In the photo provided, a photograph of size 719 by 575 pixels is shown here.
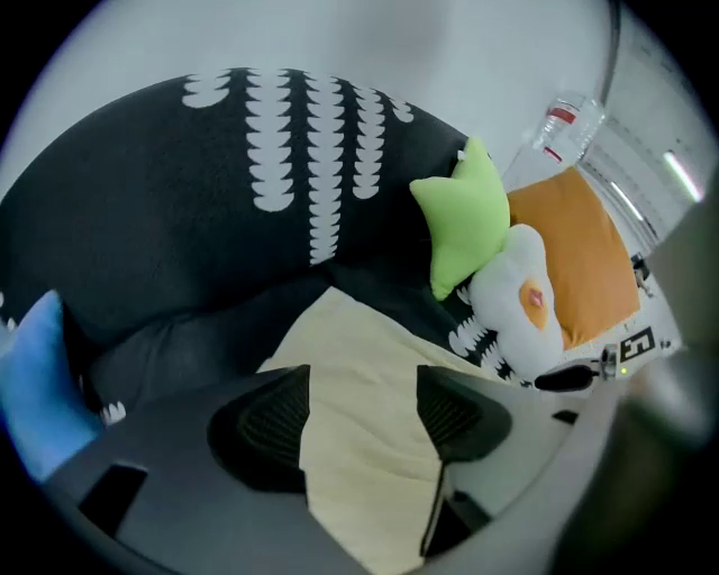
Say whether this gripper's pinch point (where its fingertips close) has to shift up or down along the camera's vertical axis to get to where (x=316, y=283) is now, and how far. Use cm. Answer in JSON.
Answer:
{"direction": "up", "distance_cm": 5.9}

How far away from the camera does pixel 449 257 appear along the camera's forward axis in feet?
0.992

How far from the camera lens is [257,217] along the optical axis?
0.175m

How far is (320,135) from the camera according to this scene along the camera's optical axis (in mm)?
161

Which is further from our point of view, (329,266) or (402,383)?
(329,266)

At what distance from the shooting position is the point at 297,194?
0.188 m

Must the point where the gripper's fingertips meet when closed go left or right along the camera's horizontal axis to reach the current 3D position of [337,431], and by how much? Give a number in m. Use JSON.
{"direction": "left", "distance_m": 0.036}

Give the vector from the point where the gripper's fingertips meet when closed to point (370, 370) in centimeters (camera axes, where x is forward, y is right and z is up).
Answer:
(7.8, -0.4, -4.4)

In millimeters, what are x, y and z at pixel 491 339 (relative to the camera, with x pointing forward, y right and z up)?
(275, 239, -100)

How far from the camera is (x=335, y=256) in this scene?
11.35 inches

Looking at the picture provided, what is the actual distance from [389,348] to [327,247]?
0.592 ft

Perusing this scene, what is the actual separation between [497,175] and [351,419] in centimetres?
50.2

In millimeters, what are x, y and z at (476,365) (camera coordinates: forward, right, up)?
(227, 174, -124)

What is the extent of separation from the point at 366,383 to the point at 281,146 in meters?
0.282

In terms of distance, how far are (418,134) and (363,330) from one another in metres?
0.338

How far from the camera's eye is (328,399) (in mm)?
150

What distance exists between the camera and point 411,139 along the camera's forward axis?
22.8 cm

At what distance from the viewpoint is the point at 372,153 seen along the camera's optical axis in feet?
0.684

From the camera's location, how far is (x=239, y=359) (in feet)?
0.558

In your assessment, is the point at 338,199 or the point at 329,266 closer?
the point at 338,199

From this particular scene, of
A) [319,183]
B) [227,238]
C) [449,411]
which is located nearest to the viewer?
[449,411]

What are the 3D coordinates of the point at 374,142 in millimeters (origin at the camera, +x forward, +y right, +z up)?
(200, 12, 209)

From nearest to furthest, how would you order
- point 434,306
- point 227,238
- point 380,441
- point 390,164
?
1. point 380,441
2. point 227,238
3. point 390,164
4. point 434,306

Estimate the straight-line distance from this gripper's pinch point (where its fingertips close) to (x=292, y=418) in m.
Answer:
0.062

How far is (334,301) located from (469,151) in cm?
41.8

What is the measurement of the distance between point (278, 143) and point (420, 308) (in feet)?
1.002

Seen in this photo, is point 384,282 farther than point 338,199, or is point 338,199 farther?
point 384,282
